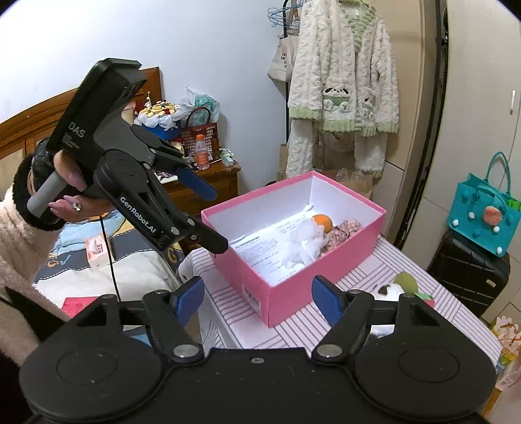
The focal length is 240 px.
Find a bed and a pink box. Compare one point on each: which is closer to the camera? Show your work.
Bed: at (138, 278), depth ≈ 69.0 cm
Pink box: at (257, 287), depth ≈ 30.6 cm
Compare the depths: 30.6 < 69.0
Closer to the camera: pink box
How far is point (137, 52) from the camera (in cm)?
89.5
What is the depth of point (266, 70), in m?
1.24
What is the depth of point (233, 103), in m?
1.30
